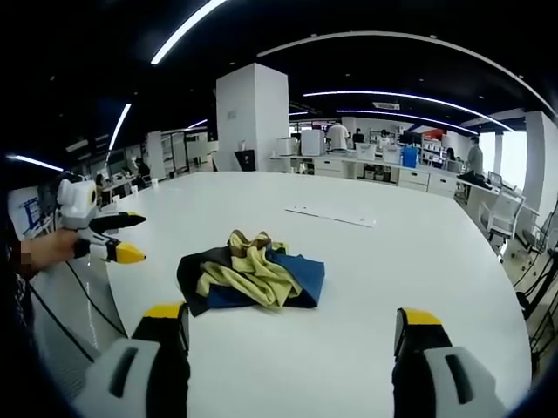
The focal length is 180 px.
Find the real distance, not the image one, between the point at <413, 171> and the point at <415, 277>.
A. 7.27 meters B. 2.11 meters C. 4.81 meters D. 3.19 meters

B

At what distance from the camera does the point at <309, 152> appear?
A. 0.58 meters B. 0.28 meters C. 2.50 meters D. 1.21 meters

C

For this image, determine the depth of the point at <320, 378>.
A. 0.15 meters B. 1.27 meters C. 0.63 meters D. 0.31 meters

A

